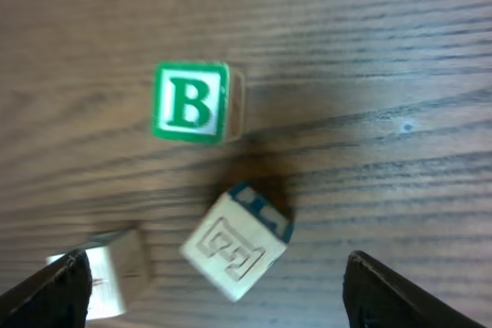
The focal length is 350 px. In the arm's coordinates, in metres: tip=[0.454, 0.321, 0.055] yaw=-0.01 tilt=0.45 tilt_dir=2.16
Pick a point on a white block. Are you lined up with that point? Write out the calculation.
White block: pixel (233, 246)
Where the gripper would land: (238, 232)
Gap right in the image ~ -0.002 m
Gap up in the image ~ -0.005 m
Image right, in the arm's axes = (cos(yaw), sin(yaw)) = (cos(-0.01), sin(-0.01)) = (1.000, -0.010)
Image up, in the arm's axes = (-sin(yaw), cos(yaw)) = (0.010, 1.000)
Move = gap right * image right + gap up * image up = -0.002 * (1.000, -0.010) + (-0.005) * (0.010, 1.000) = (-0.002, -0.005) m
Target = tip + move = (0.454, 0.321) + (-0.002, -0.005) = (0.452, 0.316) m
Length of the move = sqrt((-0.002)**2 + (-0.005)**2) = 0.005 m
Lined up (within 0.02 m)? 0.005 < 0.02, so yes
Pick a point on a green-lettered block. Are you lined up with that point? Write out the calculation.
Green-lettered block: pixel (198, 102)
Where the gripper would land: (238, 232)
Gap right in the image ~ -0.016 m
Gap up in the image ~ 0.048 m
Image right, in the arm's axes = (cos(yaw), sin(yaw)) = (cos(-0.01), sin(-0.01)) = (1.000, -0.010)
Image up, in the arm's axes = (-sin(yaw), cos(yaw)) = (0.010, 1.000)
Move = gap right * image right + gap up * image up = -0.016 * (1.000, -0.010) + 0.048 * (0.010, 1.000) = (-0.016, 0.048) m
Target = tip + move = (0.454, 0.321) + (-0.016, 0.048) = (0.438, 0.369) m
Length of the move = sqrt((-0.016)**2 + 0.048**2) = 0.051 m
Lined up (within 0.02 m)? 0.051 >= 0.02, so no
